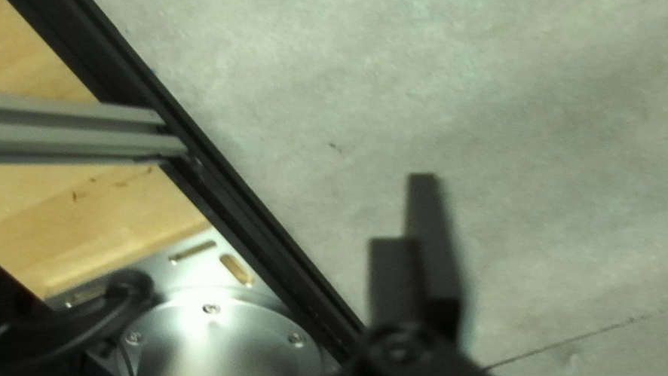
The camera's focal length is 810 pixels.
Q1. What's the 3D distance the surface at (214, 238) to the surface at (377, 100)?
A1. Approximately 12.2 centimeters.

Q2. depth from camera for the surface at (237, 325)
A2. Approximately 45.6 centimeters.

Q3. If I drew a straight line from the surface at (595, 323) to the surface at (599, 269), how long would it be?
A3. Approximately 4.8 centimeters.

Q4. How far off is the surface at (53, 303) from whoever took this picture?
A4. Approximately 46.7 centimeters.

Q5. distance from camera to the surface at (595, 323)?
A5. Approximately 48.5 centimeters.

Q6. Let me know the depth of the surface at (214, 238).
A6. Approximately 43.3 centimeters.

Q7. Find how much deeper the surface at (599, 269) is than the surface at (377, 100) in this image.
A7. Approximately 7.7 centimeters.

